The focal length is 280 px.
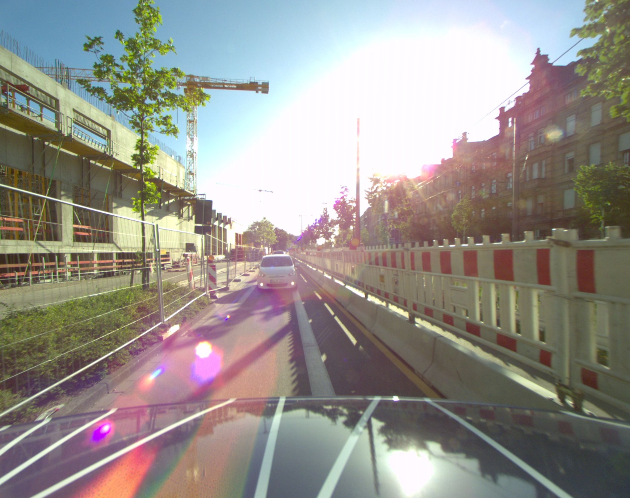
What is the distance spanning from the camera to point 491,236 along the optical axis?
141ft

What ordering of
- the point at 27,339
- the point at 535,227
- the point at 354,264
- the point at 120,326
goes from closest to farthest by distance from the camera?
1. the point at 27,339
2. the point at 120,326
3. the point at 354,264
4. the point at 535,227

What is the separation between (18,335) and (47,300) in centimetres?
653

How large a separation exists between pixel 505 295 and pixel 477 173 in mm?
49788

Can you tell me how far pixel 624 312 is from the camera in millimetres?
1613

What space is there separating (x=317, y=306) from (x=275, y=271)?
3.27m

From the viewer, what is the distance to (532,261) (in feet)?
109

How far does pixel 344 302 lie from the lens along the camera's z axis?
7.98m

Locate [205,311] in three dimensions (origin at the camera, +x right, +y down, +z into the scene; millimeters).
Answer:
(-3085, 1731, 7487)

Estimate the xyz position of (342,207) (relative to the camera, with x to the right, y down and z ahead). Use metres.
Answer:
(2.00, -3.30, 22.88)

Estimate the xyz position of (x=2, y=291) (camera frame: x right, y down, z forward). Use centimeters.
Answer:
(-1374, 187, 1078)

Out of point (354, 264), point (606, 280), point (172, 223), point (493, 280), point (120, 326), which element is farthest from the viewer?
point (172, 223)

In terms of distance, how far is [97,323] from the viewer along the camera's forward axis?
4272mm

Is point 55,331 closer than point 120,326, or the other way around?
point 55,331

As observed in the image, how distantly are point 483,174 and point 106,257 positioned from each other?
47.8m

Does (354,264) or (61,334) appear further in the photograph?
(354,264)

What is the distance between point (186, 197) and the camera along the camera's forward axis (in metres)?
31.1

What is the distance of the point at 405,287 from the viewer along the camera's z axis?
412 centimetres

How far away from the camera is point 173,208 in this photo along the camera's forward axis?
2774 centimetres

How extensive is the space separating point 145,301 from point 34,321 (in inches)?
72.9

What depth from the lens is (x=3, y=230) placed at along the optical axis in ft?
39.6

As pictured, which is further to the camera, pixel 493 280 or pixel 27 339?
pixel 27 339

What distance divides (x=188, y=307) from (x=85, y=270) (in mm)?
15002
